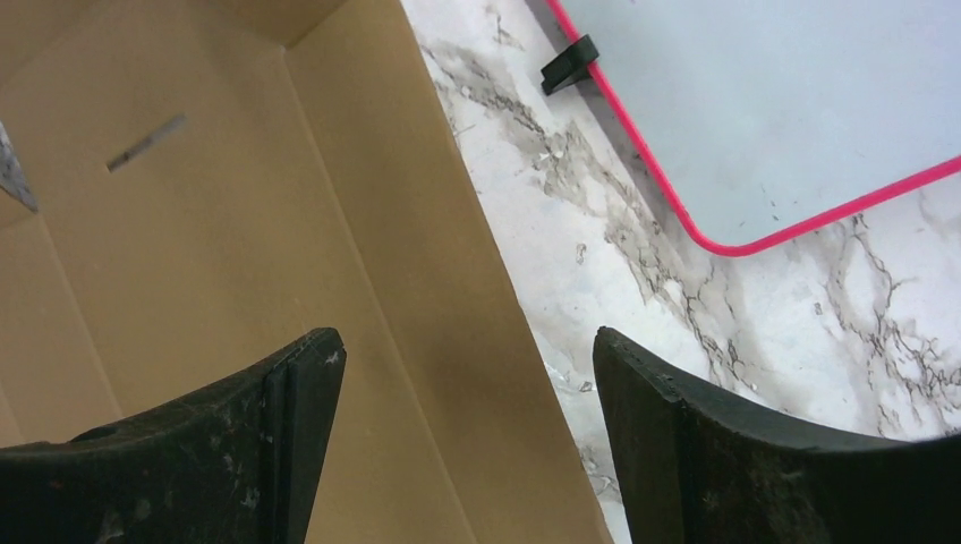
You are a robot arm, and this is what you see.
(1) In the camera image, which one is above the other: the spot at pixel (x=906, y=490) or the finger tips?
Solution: In the camera image, the finger tips are above the spot at pixel (x=906, y=490).
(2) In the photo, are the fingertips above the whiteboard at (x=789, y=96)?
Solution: No.
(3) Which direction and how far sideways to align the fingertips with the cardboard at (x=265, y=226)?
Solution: Just about 8.8cm to the left.
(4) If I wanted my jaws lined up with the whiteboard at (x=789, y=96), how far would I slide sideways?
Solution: Probably 14.1cm to the right.
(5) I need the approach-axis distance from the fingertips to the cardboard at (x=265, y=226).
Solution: 7.0cm or so.
